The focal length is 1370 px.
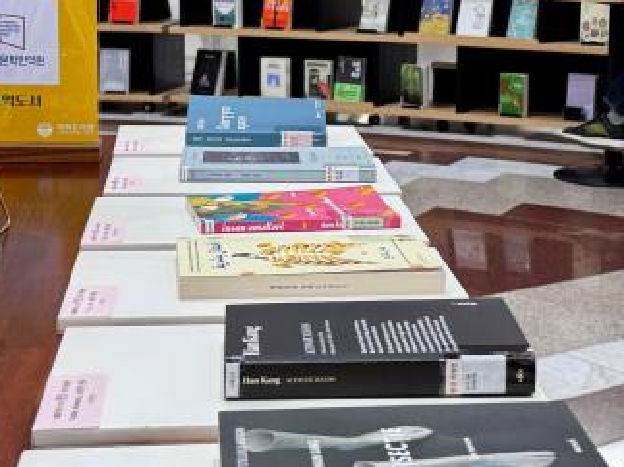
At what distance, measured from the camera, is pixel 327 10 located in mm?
7623

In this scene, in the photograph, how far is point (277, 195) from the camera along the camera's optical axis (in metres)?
1.87

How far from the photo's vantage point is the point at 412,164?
6.38 meters

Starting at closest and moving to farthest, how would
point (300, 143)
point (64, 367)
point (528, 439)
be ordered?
point (528, 439), point (64, 367), point (300, 143)

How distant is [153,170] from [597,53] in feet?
15.8

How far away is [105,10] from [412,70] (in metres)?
1.90

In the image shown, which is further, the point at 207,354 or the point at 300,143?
the point at 300,143

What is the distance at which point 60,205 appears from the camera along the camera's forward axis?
6.49ft

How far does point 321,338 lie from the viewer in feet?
4.06

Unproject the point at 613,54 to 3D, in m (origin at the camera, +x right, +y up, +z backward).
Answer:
(1.32, 0.78, -5.94)

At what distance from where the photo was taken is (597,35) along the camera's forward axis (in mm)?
6690

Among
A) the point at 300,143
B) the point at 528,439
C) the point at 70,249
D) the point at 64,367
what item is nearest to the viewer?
the point at 528,439

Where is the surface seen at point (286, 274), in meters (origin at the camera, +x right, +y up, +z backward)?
(-0.03, -0.04, -1.47)

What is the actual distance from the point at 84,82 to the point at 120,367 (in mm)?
1092

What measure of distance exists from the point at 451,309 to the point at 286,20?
6.27 metres

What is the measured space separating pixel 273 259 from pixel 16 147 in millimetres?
867

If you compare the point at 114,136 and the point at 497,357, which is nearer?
the point at 497,357

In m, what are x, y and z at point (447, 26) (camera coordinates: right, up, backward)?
(0.71, 1.08, -7.10)

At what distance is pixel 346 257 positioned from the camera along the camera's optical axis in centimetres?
152

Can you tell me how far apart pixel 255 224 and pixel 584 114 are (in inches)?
212

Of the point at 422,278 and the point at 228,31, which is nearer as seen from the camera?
the point at 422,278

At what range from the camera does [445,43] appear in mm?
7022

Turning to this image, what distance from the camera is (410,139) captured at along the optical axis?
23.0ft
